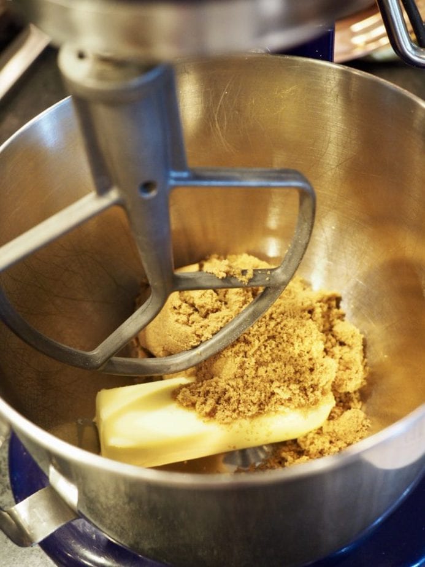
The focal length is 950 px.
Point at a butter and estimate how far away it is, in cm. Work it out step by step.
Pixel: (183, 428)
Opposite edges: (98, 424), (319, 426)
Size in the image = sqrt((319 - 98)**2 + (426 - 424)**2) = 221 px
True size ~ 11.1 cm
Distance = focal length * true size / size in the image = 950 * 11.1 / 221 = 47.7 cm
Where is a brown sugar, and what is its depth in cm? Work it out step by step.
Pixel: (269, 357)
Opposite edges: (168, 302), (367, 420)
Size in the image = sqrt((367 - 168)**2 + (420 - 302)**2) = 231 px
True size ~ 12.3 cm
Distance = focal length * true size / size in the image = 950 * 12.3 / 231 = 50.6 cm
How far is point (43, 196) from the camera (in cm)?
49.8
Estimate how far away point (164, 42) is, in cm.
30.5
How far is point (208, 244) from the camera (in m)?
0.567
